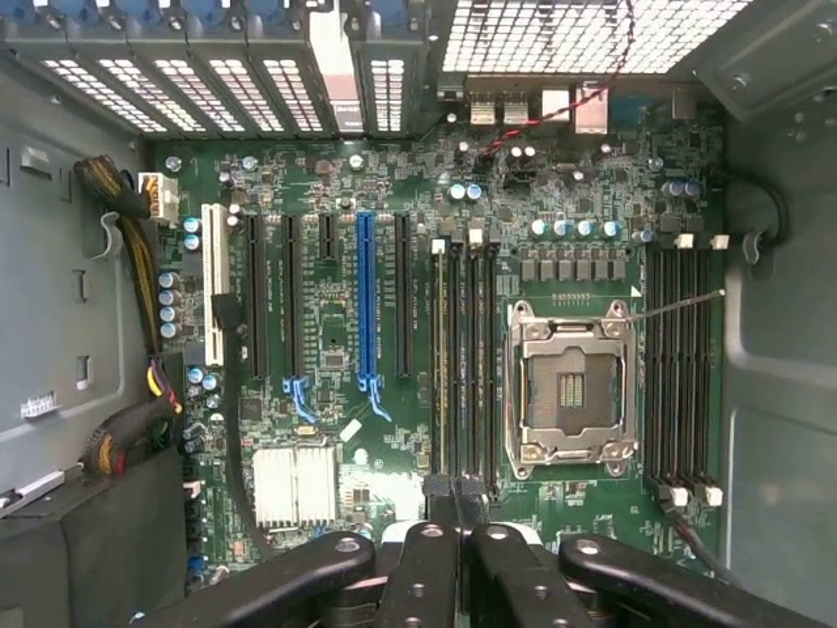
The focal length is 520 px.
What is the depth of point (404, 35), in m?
0.179
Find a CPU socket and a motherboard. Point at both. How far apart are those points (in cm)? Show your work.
CPU socket: at (572, 385), depth ≈ 29.6 cm
Motherboard: at (394, 393), depth ≈ 29.4 cm
Difference across the image ≈ 10.2 cm
Depth difference = 29.6 - 29.4 = 0.2 cm
Distance = √(difference across the image² + depth difference²) = √(10.2² + 0.2²) = 10.2 cm
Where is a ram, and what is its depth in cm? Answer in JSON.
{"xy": [459, 380], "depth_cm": 29.4}
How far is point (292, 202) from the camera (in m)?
0.287
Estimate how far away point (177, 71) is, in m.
0.198
